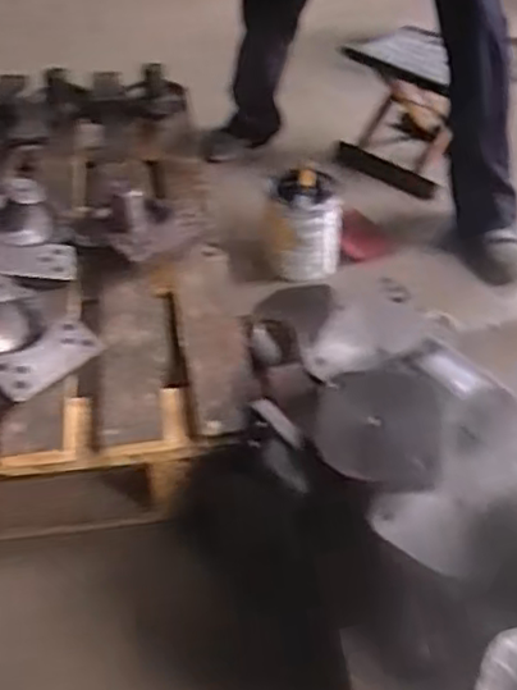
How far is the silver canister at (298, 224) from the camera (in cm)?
143.7
